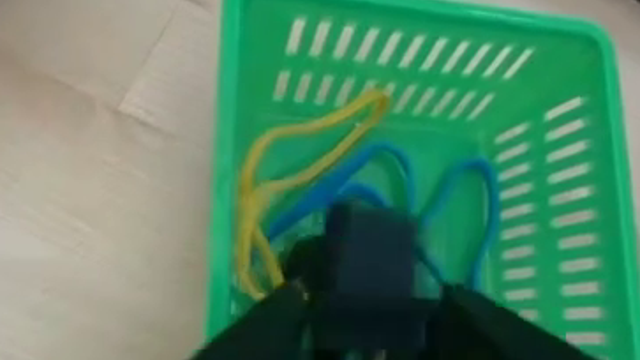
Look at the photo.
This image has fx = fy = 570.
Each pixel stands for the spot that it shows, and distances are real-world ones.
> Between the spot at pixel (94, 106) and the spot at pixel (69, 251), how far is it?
~48mm
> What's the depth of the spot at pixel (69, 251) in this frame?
~175mm
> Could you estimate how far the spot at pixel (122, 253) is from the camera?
~179mm
